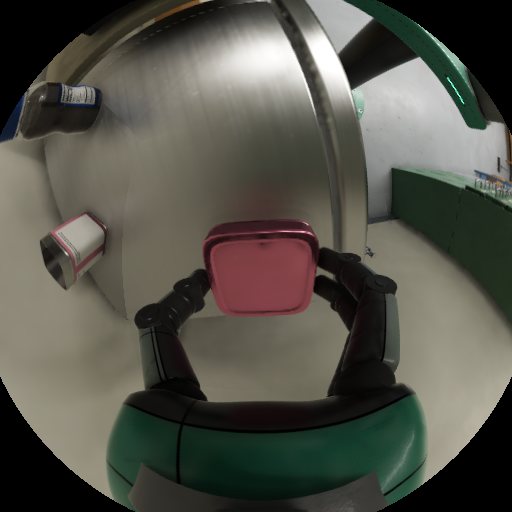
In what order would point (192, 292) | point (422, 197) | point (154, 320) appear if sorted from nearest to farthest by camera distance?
point (154, 320), point (192, 292), point (422, 197)

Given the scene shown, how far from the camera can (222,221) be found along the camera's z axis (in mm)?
211

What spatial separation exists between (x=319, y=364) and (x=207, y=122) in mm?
578

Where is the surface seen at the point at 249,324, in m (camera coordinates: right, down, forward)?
(-0.024, 0.253, 0.595)

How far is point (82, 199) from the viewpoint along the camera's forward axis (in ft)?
0.59

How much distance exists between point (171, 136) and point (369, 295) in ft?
0.78

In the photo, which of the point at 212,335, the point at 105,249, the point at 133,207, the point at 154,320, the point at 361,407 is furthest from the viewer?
the point at 212,335

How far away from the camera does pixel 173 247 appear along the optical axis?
232mm

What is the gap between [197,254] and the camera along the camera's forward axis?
9.35 inches

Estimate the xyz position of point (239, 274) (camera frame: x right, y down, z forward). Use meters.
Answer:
(-0.011, 0.013, 0.114)

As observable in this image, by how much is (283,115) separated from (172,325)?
0.22 metres

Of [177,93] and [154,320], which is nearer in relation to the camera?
[154,320]

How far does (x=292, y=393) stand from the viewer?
1.134 feet

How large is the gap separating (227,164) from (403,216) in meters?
1.29

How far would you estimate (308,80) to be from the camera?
0.12m

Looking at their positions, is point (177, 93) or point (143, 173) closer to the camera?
point (177, 93)

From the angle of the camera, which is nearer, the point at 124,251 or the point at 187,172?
the point at 187,172

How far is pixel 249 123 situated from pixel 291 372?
553 millimetres

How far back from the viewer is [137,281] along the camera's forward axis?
0.27 metres

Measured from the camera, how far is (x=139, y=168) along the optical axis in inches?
6.66

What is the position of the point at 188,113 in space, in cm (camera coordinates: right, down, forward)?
(-7.8, -16.5, 13.8)

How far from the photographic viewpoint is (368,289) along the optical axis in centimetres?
6.5

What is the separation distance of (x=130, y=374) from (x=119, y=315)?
177mm
